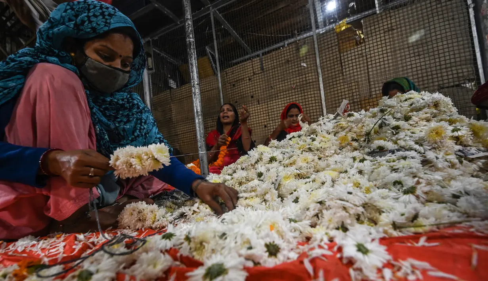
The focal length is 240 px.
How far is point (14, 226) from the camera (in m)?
0.597
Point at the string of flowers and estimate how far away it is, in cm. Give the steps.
Pixel: (139, 160)
Endpoints: (111, 165), (169, 154)
Apparent size = sqrt((169 - 111)^2 + (165 - 154)^2) = 59 px
Real size ≈ 12.7 cm
Distance from the camera = focal length * real size / apparent size = 240 * 12.7 / 59 = 51.7 cm
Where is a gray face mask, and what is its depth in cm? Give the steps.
Pixel: (103, 76)
Endpoints: (78, 66), (125, 84)
Apparent size = sqrt((125 - 78)^2 + (84 - 66)^2) = 50 px
Real size ≈ 15.2 cm
Distance from the camera = focal length * real size / apparent size = 240 * 15.2 / 50 = 73.0 cm
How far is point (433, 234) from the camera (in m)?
0.404
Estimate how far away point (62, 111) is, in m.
0.590
